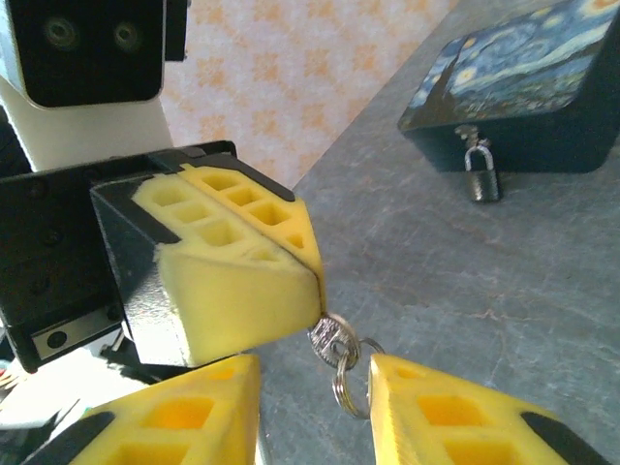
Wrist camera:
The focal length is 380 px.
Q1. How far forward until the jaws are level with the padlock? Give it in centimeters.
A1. 25.8 cm.

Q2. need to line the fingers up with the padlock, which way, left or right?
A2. Right.

